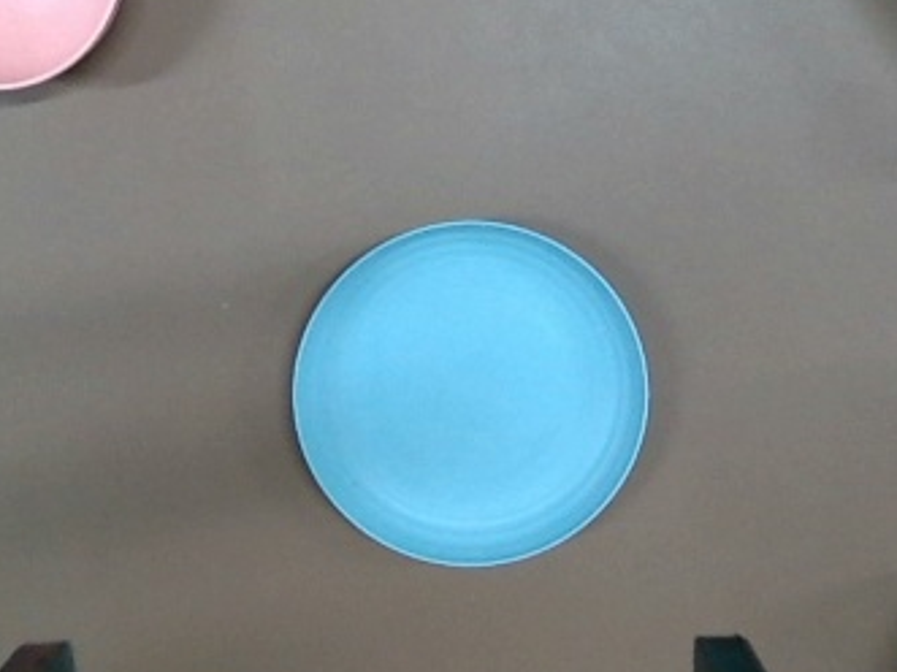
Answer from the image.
1. What does the blue plate at (x=472, y=402) measure across?
Around 20.0 centimeters across.
